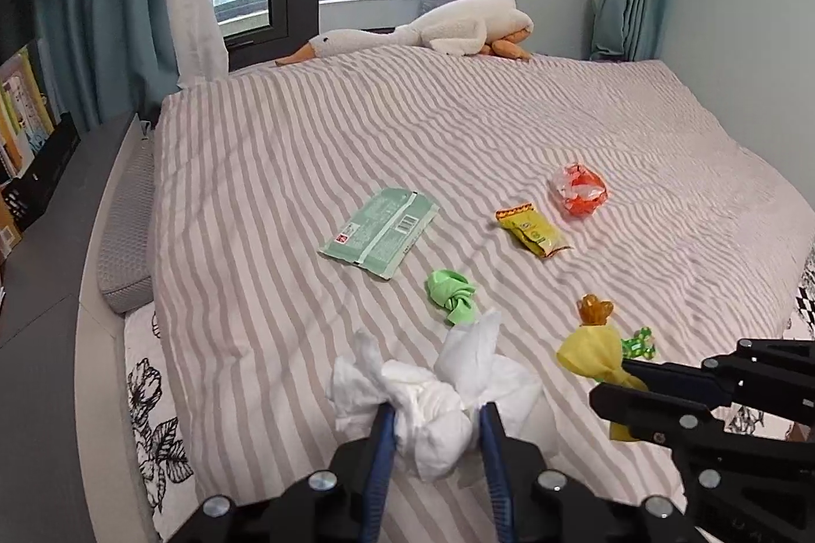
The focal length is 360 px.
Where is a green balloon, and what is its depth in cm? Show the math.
Location: (451, 294)
Opposite edges: (438, 308), (470, 282)
Apparent size = √((470 - 438)² + (308 - 282)²) = 41 px
Physical size ≈ 3.9 cm
Distance = focal length × physical size / apparent size = 360 × 3.9 / 41 = 34.2 cm
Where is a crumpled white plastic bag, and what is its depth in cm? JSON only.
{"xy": [430, 395], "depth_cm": 12.3}
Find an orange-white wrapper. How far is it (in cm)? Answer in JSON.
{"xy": [578, 188], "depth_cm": 47.9}
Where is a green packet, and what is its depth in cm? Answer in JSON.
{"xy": [378, 233], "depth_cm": 39.1}
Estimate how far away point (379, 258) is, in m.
0.370
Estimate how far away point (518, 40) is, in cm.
89.6
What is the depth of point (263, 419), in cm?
22.5
